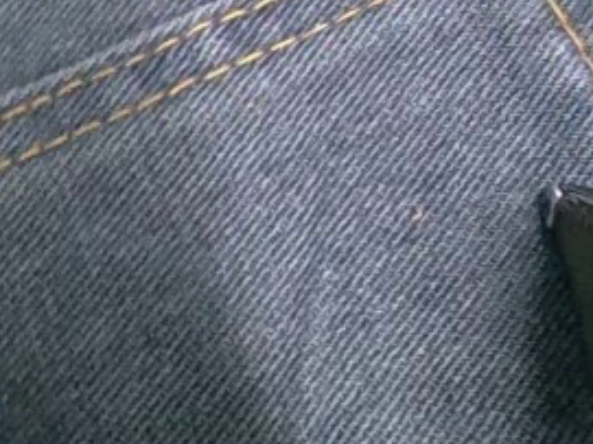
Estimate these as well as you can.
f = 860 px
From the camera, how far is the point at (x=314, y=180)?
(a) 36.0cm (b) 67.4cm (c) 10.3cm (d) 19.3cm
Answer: c
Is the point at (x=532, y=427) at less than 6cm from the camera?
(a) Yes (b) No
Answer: b
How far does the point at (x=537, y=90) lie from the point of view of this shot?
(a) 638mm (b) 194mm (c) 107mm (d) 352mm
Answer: c
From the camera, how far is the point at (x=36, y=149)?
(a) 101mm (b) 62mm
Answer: a
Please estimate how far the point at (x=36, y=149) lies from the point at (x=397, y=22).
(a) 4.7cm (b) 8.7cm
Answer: a
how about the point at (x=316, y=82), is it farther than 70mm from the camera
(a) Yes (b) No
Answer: a
